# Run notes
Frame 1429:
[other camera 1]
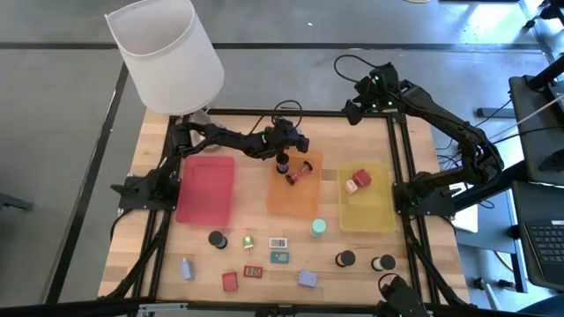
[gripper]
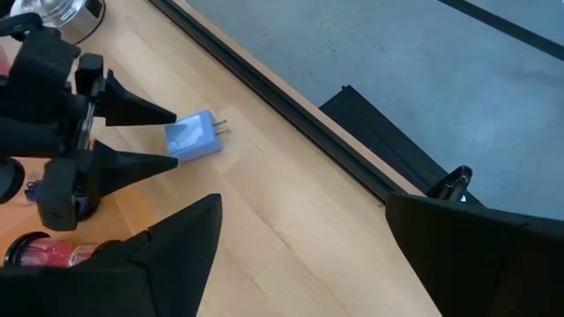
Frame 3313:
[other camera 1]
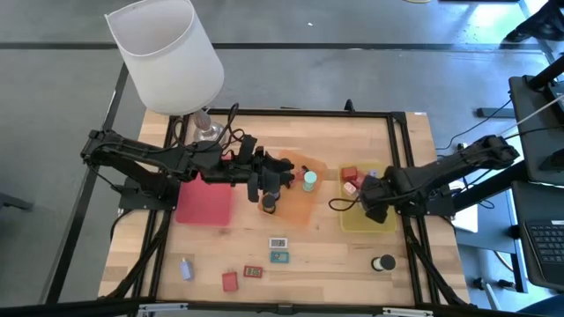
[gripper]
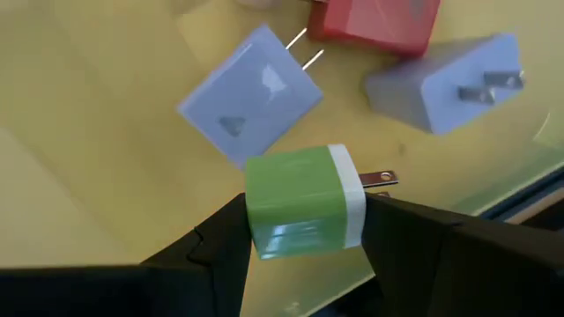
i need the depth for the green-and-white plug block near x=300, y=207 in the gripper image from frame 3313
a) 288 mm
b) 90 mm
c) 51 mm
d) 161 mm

b

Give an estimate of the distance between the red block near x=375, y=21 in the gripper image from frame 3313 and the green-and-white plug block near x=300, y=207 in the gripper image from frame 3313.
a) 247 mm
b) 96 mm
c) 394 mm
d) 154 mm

b

